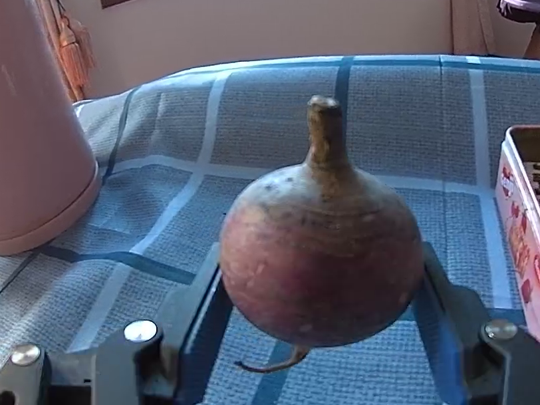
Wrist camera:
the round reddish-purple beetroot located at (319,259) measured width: 5cm.
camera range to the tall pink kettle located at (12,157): 23cm.
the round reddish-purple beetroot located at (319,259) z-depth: 8cm.
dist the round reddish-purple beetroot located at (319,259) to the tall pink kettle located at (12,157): 27cm.
